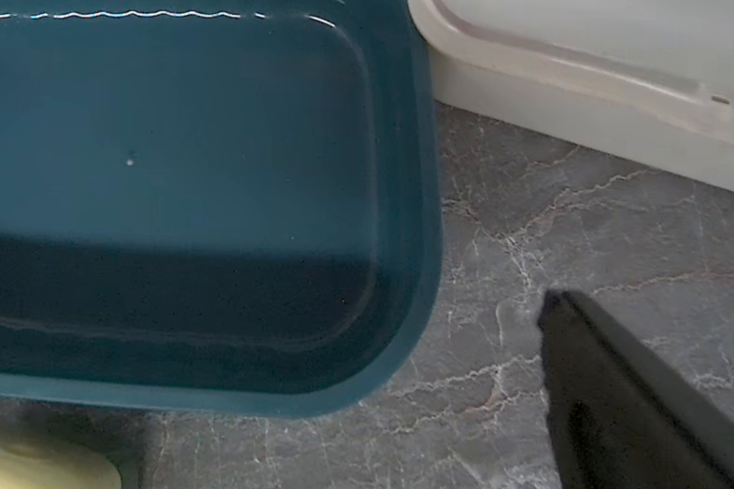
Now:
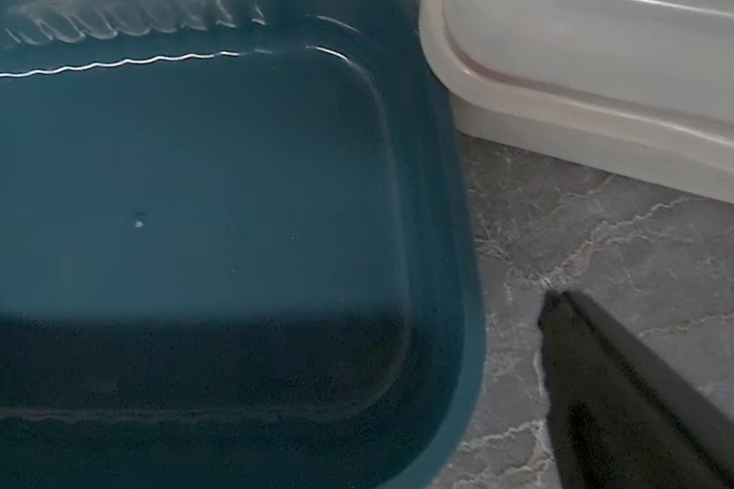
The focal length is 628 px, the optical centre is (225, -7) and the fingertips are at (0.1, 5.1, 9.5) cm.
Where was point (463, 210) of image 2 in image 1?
[434, 170]
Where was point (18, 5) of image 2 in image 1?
out of view
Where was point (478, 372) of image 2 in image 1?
[431, 305]
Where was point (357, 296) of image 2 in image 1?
[329, 242]
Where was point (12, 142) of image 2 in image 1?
[17, 78]
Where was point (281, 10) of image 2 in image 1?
out of view
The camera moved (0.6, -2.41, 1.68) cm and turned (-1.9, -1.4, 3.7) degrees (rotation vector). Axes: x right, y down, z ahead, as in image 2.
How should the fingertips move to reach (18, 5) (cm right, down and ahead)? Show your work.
Same point in image 1: out of view, so can't triangulate
Estimated depth ≈ 26.6 cm
Right of the camera = (x - centre x) * depth / focal length = (18 - 225) * 26.6 / 628 = -8.8 cm
Down from the camera = (y - centre y) * depth / focal length = (5 - (-7)) * 26.6 / 628 = 0.5 cm
Offset = (right, down, depth) - fingertips = (-8.8, 0.5, 26.6) - (0.1, 5.1, 9.5) = (-8.9, -4.6, 17.1) cm
Would the fingertips close on that exact spot? no
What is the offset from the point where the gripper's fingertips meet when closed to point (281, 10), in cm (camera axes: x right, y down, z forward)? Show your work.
Same point in image 1: out of view, so can't triangulate
Estimated depth ≈ 25.7 cm
Right of the camera = (x - centre x) * depth / focal length = (281 - 225) * 25.7 / 628 = 2.3 cm
Down from the camera = (y - centre y) * depth / focal length = (10 - (-7)) * 25.7 / 628 = 0.7 cm
Offset = (right, down, depth) - fingertips = (2.3, 0.7, 25.7) - (0.1, 5.1, 9.5) = (2.2, -4.4, 16.2) cm
Would the fingertips close on that exact spot? no
